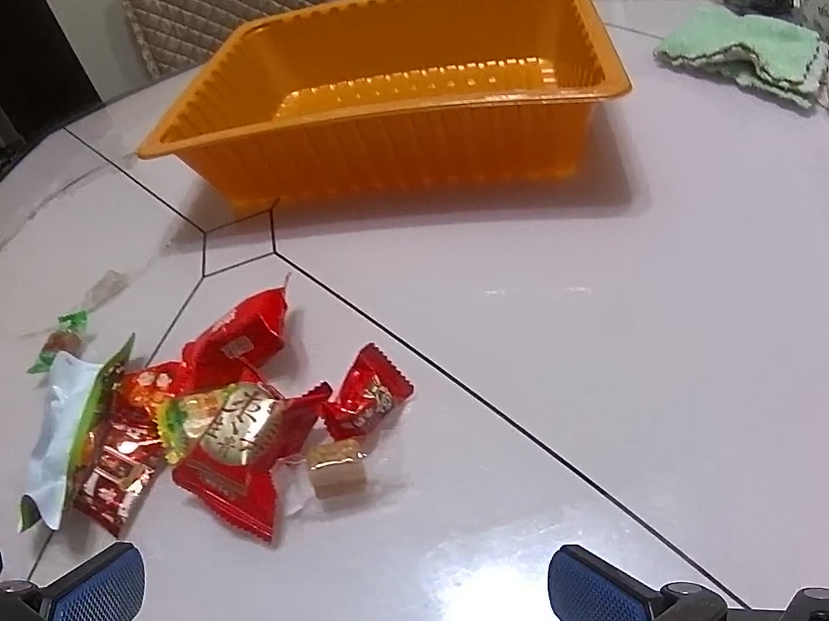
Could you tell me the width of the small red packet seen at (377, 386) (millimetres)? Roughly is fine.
22 mm
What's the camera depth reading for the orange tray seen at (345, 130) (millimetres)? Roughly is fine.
312 mm
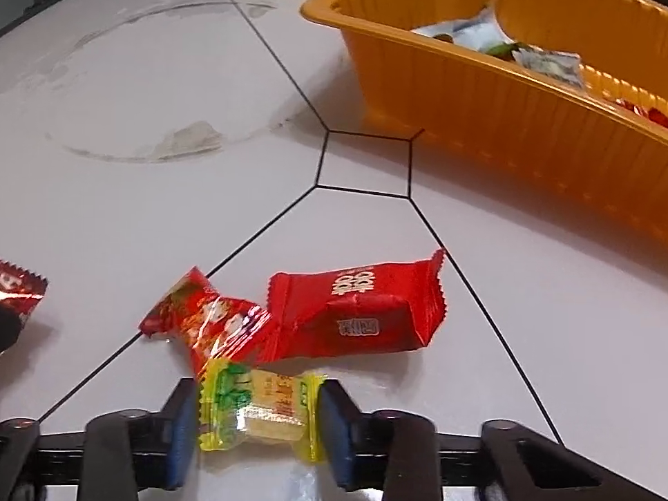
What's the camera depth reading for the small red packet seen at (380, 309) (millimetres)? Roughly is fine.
162 mm
